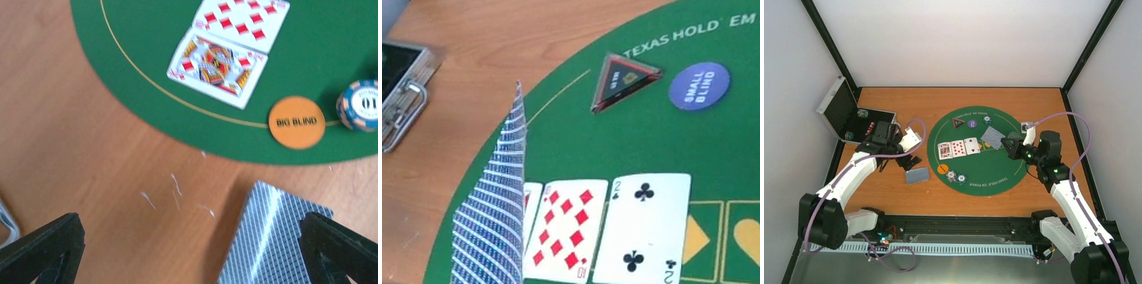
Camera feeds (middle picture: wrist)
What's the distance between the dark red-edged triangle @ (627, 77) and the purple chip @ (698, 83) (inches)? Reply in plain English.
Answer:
The segment joining the dark red-edged triangle @ (627, 77) and the purple chip @ (698, 83) has a length of 2.6 in.
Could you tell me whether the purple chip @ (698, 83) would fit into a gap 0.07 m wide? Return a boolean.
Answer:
True
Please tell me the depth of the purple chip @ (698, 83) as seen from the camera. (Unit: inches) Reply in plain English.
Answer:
The purple chip @ (698, 83) sits 14.3 in from the camera.
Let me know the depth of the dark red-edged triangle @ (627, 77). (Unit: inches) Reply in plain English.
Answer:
The dark red-edged triangle @ (627, 77) sits 16.0 in from the camera.
